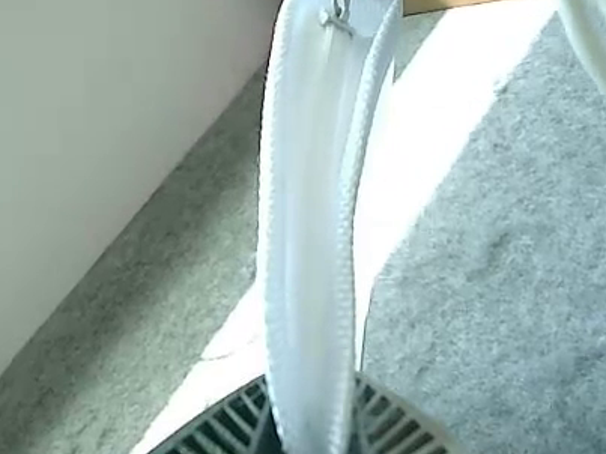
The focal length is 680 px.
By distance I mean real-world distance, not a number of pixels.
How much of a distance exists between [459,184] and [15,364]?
1.107 feet

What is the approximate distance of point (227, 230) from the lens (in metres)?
0.473

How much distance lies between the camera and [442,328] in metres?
0.319

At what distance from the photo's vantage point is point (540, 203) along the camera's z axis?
343 mm

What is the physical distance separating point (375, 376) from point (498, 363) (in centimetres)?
6.0

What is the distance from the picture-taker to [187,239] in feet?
1.616

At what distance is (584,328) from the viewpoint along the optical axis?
282 millimetres

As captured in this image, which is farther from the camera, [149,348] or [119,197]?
[119,197]

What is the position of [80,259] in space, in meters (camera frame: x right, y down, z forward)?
(-0.172, 0.025, 0.532)

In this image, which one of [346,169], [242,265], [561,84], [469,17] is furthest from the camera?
[469,17]

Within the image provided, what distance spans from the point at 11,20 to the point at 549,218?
379 millimetres

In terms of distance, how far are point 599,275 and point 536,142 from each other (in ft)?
0.346

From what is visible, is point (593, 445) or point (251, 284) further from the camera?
point (251, 284)

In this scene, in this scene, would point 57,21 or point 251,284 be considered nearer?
point 251,284

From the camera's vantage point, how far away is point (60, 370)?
458 millimetres

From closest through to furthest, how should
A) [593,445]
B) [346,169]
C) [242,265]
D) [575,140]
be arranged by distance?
1. [346,169]
2. [593,445]
3. [575,140]
4. [242,265]

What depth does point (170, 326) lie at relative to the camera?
0.430m

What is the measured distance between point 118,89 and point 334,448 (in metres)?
0.477

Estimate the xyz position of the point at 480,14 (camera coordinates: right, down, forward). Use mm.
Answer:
(129, -154, 502)

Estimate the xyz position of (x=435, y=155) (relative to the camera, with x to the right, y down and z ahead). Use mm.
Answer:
(80, -43, 413)

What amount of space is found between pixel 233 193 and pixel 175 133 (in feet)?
0.361

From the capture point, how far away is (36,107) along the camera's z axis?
1.644 feet

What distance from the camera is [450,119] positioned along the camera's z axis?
0.431m
